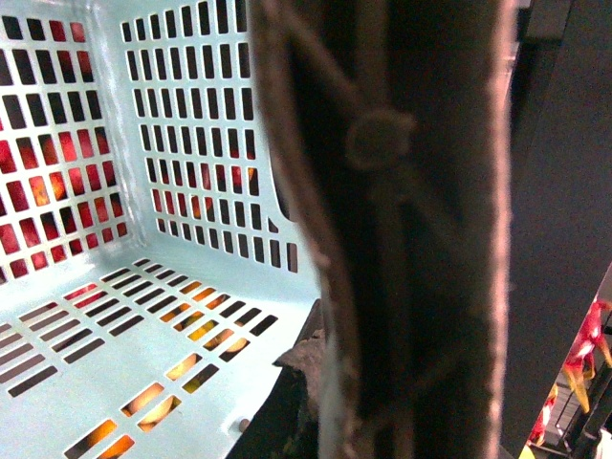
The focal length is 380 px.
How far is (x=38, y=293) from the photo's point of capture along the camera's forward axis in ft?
0.935

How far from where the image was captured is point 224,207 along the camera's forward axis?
0.295 meters

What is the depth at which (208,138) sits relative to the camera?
0.910 ft

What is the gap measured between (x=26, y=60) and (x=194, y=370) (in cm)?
23.0

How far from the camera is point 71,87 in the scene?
27.4 cm

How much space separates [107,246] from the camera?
0.322 meters

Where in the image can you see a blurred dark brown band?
(402, 240)

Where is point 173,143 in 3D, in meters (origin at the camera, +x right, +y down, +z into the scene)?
(-0.102, -0.070, 0.293)

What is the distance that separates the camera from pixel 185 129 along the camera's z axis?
0.284 meters

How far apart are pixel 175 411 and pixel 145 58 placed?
240 mm

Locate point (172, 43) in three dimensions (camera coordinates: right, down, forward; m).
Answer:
(-0.092, -0.133, 0.263)

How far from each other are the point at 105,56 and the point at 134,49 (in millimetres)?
26

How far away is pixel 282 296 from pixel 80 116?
20.2cm

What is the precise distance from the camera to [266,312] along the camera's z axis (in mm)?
272

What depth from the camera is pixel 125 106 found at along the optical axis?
29.9cm
